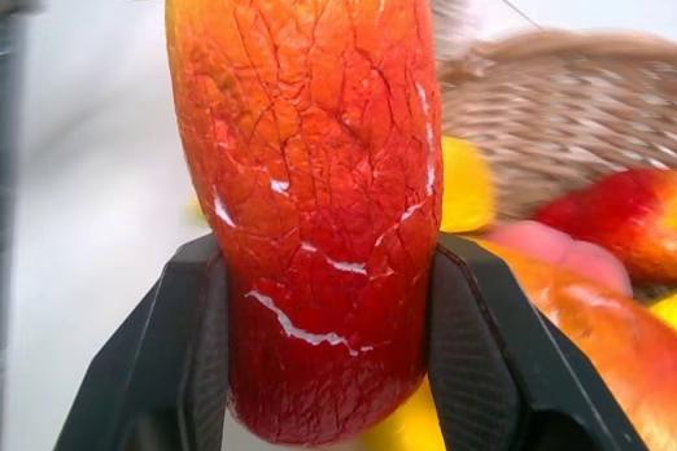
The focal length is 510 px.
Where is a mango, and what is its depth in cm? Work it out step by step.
Location: (309, 166)
Edges: (190, 176), (439, 150)
Size in pixels = √((439 - 190)² + (176 - 150)²) = 250 px
Actual size ≈ 3.8 cm
Distance = focal length × actual size / size in pixels = 510 × 3.8 / 250 = 7.8 cm
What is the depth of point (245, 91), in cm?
7.1
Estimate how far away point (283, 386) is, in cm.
8.2
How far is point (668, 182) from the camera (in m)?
0.205
